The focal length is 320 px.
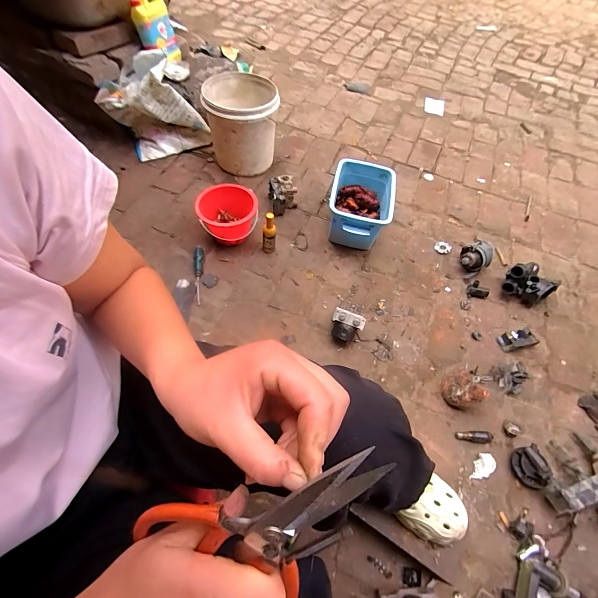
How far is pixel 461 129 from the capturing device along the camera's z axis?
60.71 inches

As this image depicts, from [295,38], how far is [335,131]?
39.03 inches

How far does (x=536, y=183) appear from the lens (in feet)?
4.26

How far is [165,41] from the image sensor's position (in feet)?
3.88

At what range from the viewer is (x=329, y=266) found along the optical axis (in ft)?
3.46

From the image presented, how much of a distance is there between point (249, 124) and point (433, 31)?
6.044 feet

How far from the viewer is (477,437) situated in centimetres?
77.6

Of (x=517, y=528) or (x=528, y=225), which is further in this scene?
(x=528, y=225)

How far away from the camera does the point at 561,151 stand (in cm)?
142.7

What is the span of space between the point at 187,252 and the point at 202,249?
0.195ft

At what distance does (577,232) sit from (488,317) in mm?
559

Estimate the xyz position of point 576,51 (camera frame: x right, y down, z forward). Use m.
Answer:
(1.630, -1.454, 1.875)

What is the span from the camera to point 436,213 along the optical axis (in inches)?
47.45

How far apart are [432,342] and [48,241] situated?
91.3 centimetres

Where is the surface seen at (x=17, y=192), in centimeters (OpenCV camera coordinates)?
(-16.4, -6.2, 18.6)

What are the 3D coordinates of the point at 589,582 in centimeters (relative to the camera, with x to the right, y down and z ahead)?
(58.1, 56.8, 64.0)

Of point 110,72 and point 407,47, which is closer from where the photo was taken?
point 110,72

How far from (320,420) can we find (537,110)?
2.17 metres

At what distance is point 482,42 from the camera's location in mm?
1974

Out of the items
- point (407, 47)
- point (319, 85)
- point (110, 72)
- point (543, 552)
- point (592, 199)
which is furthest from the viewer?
point (407, 47)

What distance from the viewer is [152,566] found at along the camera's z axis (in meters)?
0.19

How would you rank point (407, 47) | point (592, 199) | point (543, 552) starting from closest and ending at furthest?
point (543, 552)
point (592, 199)
point (407, 47)
